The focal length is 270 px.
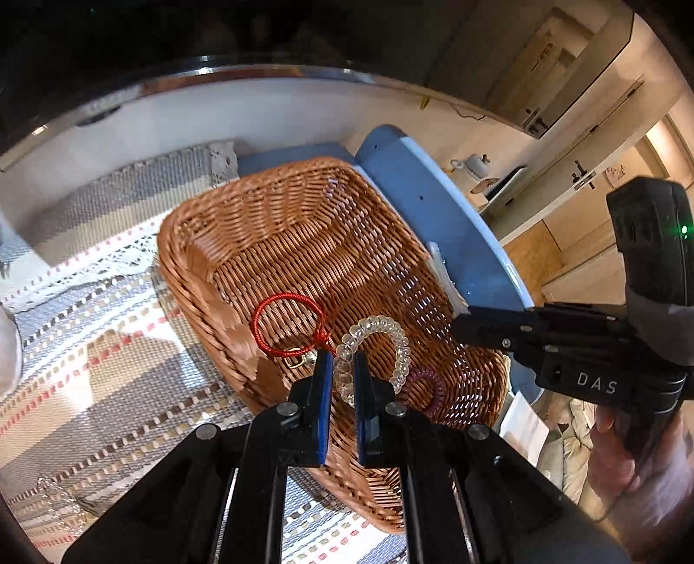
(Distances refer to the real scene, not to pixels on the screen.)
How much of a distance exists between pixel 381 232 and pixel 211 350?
0.590ft

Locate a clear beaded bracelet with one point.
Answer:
(376,352)

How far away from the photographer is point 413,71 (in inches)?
5.85

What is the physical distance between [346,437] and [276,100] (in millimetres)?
332

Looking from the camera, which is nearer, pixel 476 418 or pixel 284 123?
pixel 476 418

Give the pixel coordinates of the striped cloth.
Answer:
[109, 382]

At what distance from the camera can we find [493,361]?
0.225 metres

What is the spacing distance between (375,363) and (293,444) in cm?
16.4

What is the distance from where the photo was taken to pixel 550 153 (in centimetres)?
126.2

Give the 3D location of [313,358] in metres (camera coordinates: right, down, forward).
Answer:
(-0.024, 0.054, 0.198)

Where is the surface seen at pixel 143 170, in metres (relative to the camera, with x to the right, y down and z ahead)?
(-0.194, -0.114, 0.185)

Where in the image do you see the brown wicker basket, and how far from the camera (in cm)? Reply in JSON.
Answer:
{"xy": [278, 226], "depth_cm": 23.8}

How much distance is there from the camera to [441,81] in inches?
6.77

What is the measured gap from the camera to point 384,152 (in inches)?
12.40

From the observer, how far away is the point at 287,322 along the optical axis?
0.680ft

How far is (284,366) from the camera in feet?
0.632

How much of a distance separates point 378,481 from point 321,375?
156 millimetres

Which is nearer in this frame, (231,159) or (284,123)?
(231,159)

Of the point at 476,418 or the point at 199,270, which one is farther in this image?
the point at 476,418

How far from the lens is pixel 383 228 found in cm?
24.4

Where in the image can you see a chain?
(57, 503)
